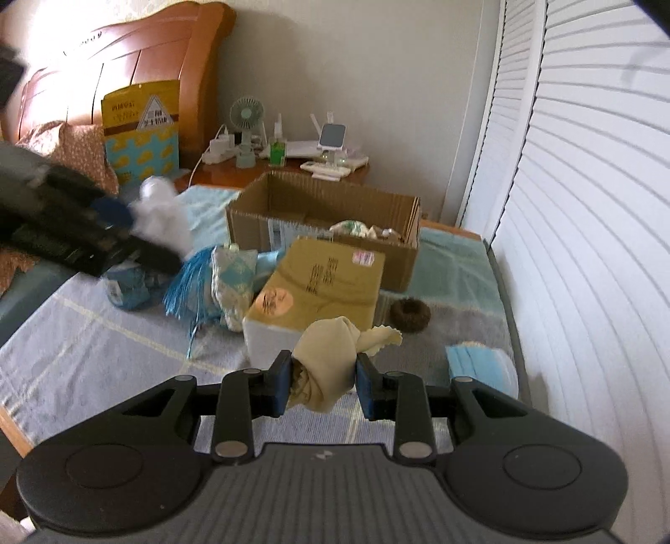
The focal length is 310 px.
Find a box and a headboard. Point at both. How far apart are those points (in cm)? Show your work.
Box: pixel (322, 280), depth: about 26.6 cm
Headboard: pixel (175, 42), depth: about 73.8 cm
Gap in the image plane: about 98.9 cm
Depth gap = 73.8 - 26.6 = 47.2 cm
Straight-line distance = sqrt(gap in the image plane^2 + depth gap^2) = sqrt(98.9^2 + 47.2^2) = 109.6 cm
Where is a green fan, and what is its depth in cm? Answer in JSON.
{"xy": [247, 108], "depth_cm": 76.3}
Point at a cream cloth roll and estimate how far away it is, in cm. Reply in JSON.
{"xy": [329, 344], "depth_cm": 12.6}
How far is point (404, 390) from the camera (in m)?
0.08
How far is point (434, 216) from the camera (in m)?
1.04
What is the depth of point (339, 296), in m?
0.25
